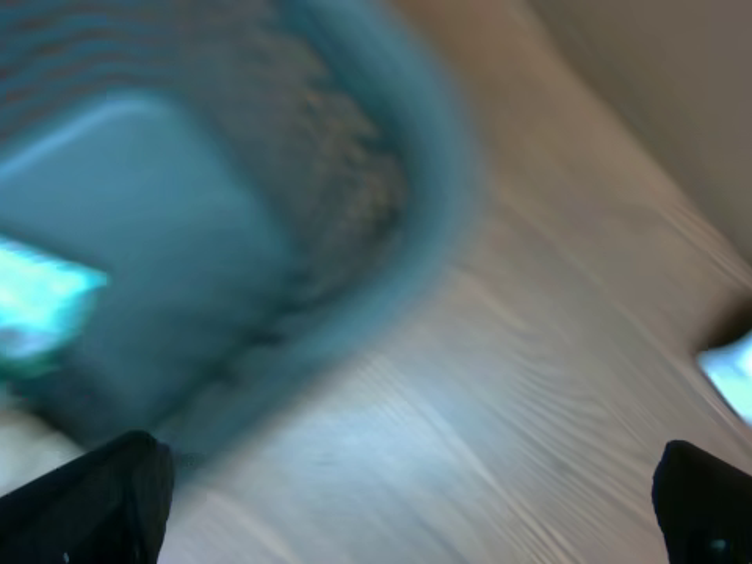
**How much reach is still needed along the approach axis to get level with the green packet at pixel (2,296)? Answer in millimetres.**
I'd say 231 millimetres.

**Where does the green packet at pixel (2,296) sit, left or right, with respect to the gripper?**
Hmm, left.

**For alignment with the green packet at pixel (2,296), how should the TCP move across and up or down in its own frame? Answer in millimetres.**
Move 275 millimetres to the left and 86 millimetres down.

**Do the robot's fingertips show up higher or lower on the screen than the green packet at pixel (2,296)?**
In the image, the robot's fingertips appear lower than the green packet at pixel (2,296).

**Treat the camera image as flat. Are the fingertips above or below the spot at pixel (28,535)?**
The fingertips appear above the spot at pixel (28,535) in the camera image.

